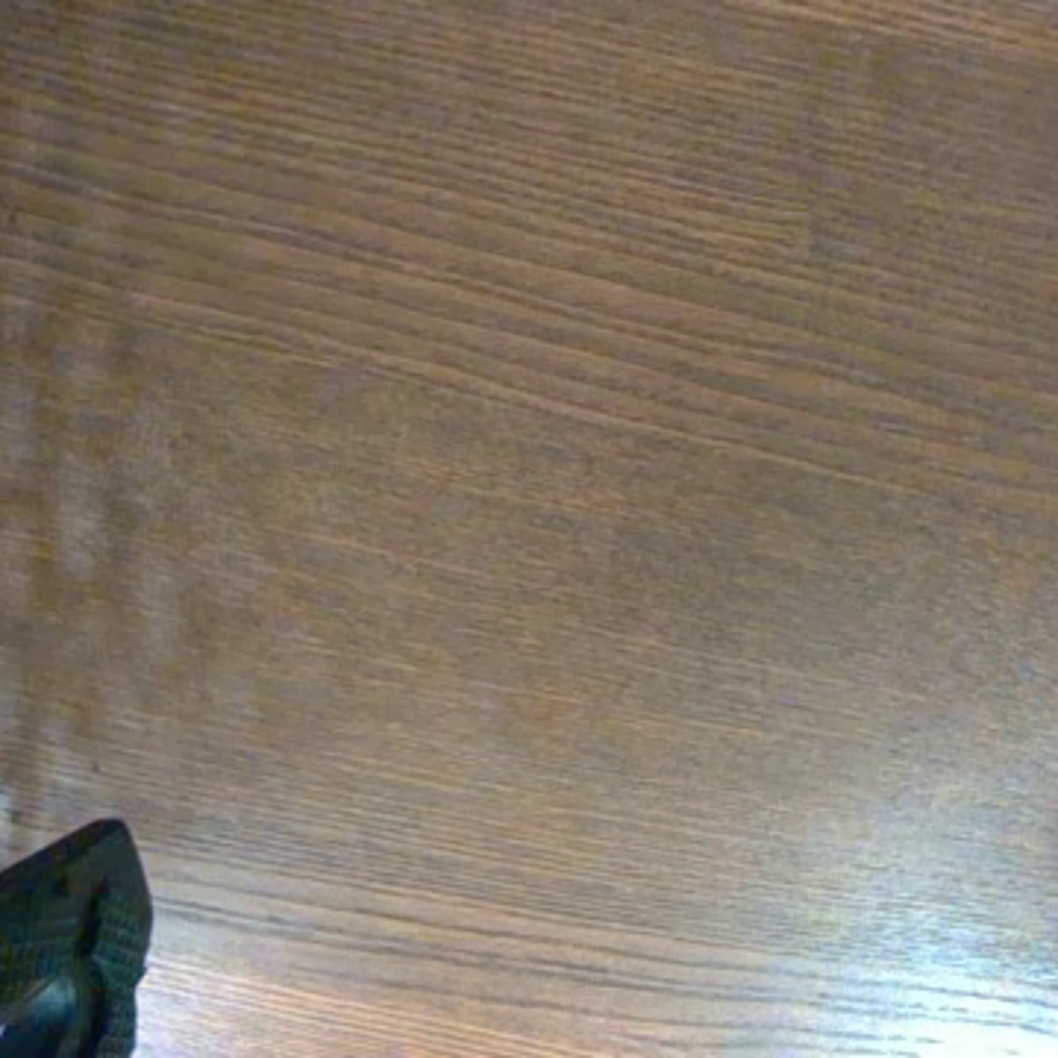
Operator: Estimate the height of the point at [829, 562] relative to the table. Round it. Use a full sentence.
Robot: Measured up from the table, the point at [829, 562] is at 0 cm.
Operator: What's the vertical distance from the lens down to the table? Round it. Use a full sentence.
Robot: The lens's height over the table is 25 cm.
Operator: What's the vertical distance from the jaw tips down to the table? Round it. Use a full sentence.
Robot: The tool tip's height over the table is 16 cm.
